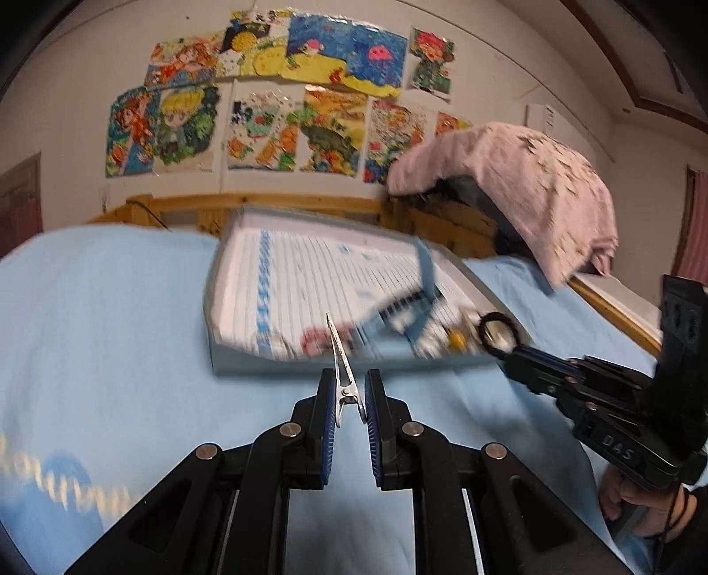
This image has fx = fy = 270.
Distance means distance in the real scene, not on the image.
- How far do you reckon the point at (372, 203) is from the point at (476, 238)?
- My estimate is 497 millimeters.
- Give me the depth of the point at (480, 208).
- I'd estimate 633 millimeters.
- Tell me how much more distant the point at (372, 203) is than the point at (513, 431).
- Roughly 865 millimeters farther from the camera.
